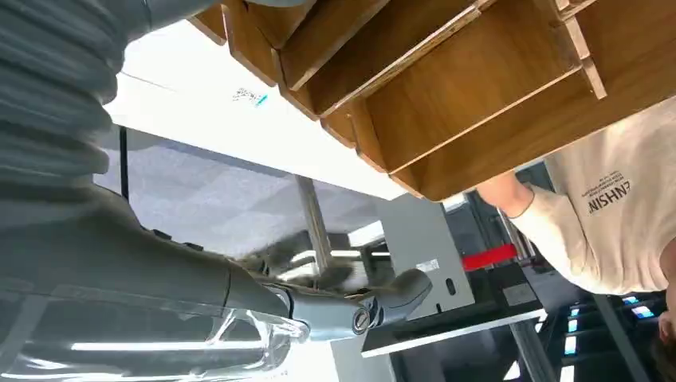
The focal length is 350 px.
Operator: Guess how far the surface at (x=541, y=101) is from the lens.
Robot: about 17.1 centimetres
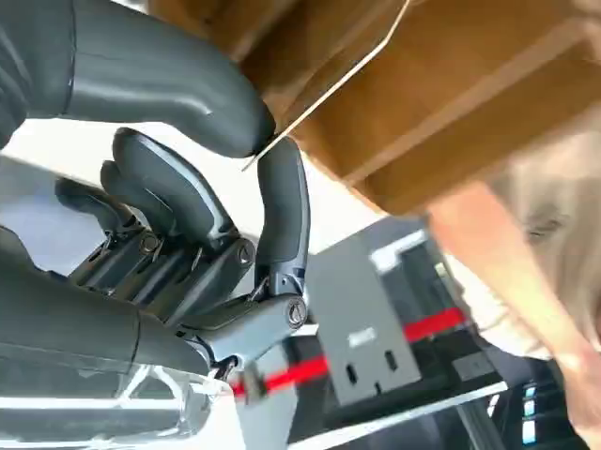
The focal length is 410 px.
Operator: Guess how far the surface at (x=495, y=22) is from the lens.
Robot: about 15.0 centimetres
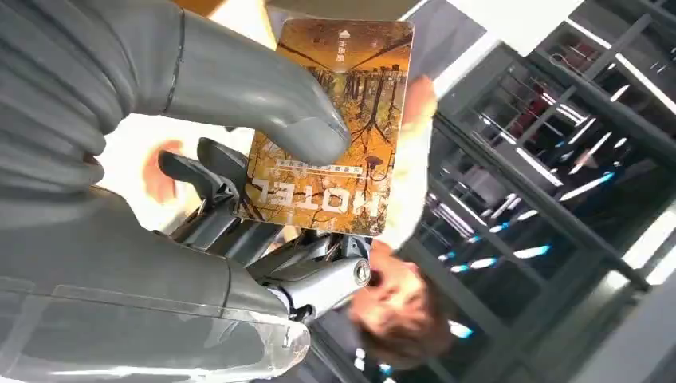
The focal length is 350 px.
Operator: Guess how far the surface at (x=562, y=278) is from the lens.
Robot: about 280.7 centimetres
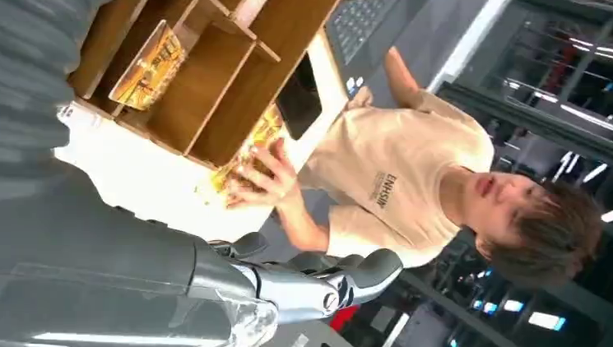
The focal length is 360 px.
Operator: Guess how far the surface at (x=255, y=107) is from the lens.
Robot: about 28.9 centimetres
